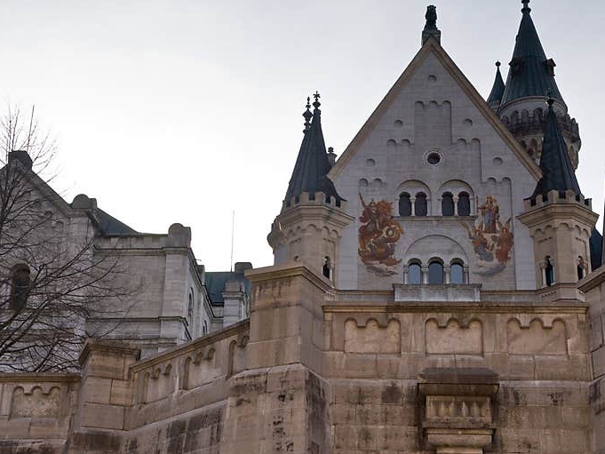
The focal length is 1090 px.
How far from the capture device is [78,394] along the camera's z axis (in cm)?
1641

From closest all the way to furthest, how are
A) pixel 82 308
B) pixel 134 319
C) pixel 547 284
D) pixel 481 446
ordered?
pixel 481 446
pixel 82 308
pixel 547 284
pixel 134 319

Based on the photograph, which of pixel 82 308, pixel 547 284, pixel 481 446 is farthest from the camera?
pixel 547 284

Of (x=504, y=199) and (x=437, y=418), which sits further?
(x=504, y=199)

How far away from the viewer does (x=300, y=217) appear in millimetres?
44816

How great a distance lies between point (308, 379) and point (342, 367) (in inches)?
30.7

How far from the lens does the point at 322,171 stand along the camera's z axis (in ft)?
153

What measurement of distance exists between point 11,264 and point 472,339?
3737cm

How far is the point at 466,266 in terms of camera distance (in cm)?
4515

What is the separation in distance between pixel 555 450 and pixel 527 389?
86 centimetres

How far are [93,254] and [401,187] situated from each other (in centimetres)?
1516

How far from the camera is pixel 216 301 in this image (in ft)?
240

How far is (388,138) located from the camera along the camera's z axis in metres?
47.8

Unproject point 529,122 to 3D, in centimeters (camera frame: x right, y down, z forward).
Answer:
(1478, -684, 7083)

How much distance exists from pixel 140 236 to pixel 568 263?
2171 centimetres

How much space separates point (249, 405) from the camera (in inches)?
548

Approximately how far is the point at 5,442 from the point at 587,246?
32705 mm

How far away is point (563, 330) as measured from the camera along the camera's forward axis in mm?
14476

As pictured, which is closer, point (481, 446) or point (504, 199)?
point (481, 446)

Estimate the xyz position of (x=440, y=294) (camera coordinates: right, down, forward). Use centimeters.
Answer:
(554, 271, 4362)

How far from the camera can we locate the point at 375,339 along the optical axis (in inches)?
575

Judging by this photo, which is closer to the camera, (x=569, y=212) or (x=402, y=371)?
(x=402, y=371)

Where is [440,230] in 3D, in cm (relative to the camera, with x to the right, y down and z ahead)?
(581, 15, 4578)
